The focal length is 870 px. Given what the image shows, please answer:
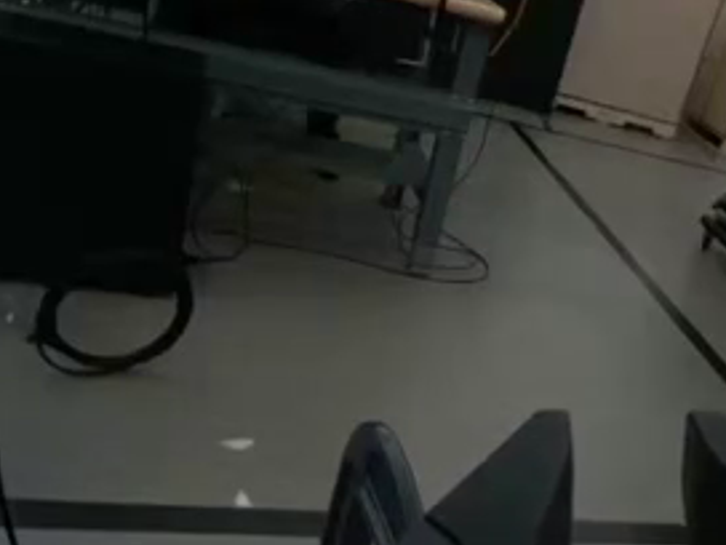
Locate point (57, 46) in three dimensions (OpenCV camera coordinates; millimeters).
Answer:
(-631, -479, 2051)

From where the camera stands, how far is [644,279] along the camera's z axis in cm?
313.5

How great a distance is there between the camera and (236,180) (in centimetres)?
309.5

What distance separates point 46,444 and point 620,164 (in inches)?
137.04

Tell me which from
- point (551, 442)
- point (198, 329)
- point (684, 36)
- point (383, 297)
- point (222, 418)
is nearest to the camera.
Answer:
point (551, 442)

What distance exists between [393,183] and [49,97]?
130.3cm

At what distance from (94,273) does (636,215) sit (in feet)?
7.893

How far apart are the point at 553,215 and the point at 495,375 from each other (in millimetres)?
1413

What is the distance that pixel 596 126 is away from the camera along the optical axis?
5.118 m

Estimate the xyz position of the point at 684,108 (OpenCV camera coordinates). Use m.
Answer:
(2.004, -1.042, 5.185)

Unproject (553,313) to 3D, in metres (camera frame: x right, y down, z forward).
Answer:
(0.610, 0.131, 2.716)

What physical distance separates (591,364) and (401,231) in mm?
879

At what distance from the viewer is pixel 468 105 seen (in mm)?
2571

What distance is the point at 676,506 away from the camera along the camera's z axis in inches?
75.74

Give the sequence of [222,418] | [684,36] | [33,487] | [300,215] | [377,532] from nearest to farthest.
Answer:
[377,532] < [33,487] < [222,418] < [300,215] < [684,36]

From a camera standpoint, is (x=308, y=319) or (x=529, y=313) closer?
(x=308, y=319)

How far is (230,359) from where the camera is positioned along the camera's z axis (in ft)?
7.021

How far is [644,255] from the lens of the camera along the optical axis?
333.9 centimetres

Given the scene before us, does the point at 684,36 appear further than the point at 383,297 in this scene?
Yes

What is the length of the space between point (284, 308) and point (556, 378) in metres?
0.759

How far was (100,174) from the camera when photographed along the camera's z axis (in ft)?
7.153

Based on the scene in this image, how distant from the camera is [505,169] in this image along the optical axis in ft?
13.018

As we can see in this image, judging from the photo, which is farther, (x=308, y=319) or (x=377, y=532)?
(x=308, y=319)
